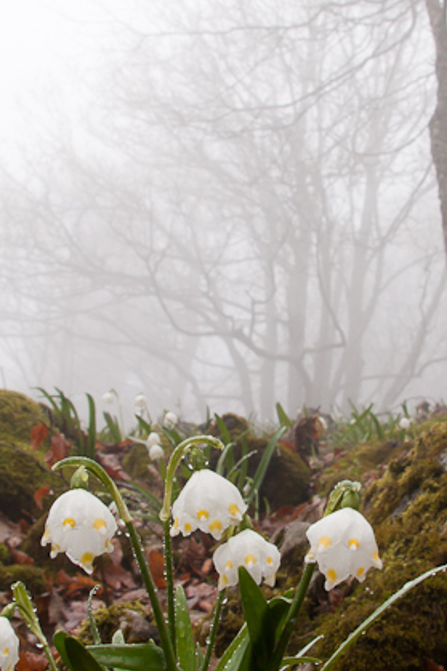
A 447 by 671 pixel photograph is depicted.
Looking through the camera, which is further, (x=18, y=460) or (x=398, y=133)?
(x=398, y=133)

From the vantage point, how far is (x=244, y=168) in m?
19.3

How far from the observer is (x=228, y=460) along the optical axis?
4.69 m

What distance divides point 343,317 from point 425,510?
21913mm

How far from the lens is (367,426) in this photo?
22.0 ft

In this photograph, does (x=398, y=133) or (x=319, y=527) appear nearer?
(x=319, y=527)

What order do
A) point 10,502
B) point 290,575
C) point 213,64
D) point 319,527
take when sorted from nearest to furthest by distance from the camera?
point 319,527, point 290,575, point 10,502, point 213,64

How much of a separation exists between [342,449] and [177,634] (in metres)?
4.86

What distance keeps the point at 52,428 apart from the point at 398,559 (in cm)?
328

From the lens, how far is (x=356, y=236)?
824 inches

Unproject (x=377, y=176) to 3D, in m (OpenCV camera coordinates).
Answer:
(3.75, -3.86, 20.44)

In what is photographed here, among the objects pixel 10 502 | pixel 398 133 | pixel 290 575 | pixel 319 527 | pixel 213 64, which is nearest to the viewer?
pixel 319 527

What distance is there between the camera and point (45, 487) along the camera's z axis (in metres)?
4.46

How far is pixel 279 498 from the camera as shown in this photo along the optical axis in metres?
4.78

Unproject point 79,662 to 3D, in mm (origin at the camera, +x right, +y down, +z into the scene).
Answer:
(-202, 466, 1339)

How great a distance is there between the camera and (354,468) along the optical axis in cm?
442

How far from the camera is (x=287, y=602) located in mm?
1357

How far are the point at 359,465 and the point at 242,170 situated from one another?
1754 cm

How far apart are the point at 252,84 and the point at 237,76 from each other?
1.64 meters

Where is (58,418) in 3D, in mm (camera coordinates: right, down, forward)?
(-1038, 512, 5784)

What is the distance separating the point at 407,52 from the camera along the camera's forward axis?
820 inches

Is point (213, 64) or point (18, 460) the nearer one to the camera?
point (18, 460)

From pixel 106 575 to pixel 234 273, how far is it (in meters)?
38.4
